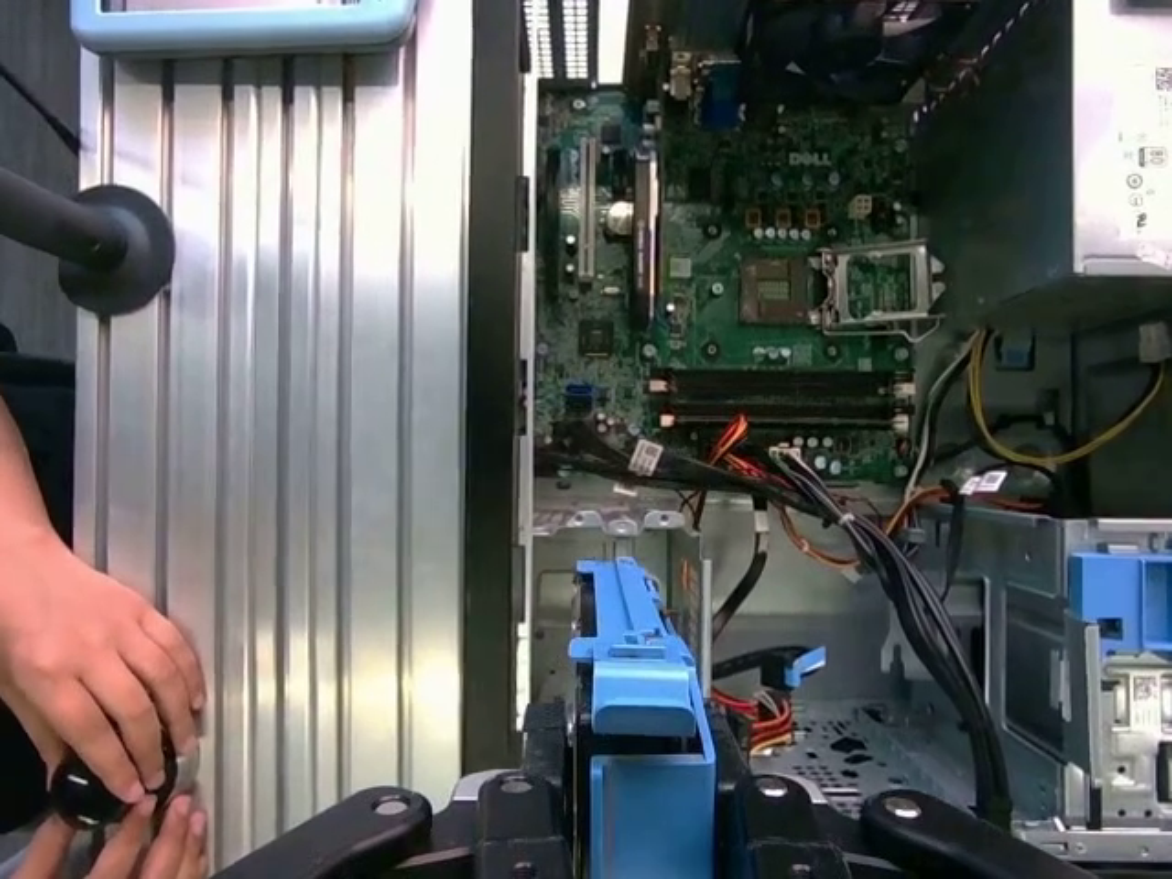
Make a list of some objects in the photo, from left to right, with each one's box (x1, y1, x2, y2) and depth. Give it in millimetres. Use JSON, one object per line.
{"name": "green motherboard", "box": [535, 90, 916, 483], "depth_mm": 452}
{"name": "black cable bundle", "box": [538, 423, 1013, 830], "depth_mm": 349}
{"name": "black cable bundle", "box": [712, 496, 769, 641], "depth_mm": 414}

